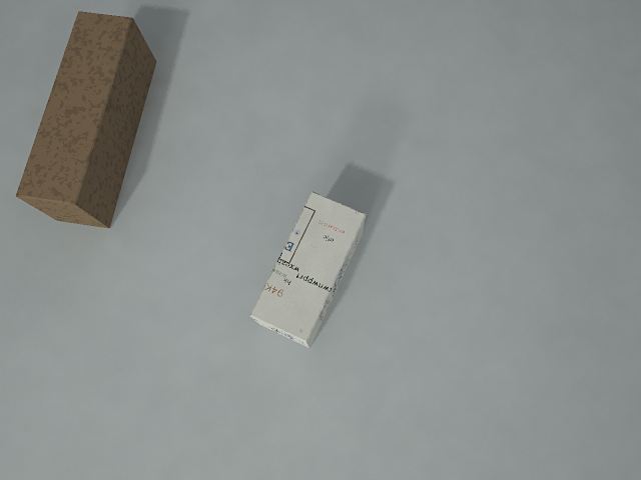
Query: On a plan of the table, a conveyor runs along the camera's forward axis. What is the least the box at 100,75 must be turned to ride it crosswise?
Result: 81°.
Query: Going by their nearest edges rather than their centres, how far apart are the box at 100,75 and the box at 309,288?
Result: 0.114 m.
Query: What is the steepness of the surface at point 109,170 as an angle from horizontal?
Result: 90°.
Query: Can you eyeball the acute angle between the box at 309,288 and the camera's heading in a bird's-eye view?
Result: 29°.
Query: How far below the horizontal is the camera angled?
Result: 74°.
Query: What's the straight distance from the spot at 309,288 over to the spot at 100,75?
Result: 0.178 m.
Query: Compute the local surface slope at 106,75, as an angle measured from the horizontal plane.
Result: 0°.
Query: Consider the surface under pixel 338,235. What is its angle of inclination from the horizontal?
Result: 0°.
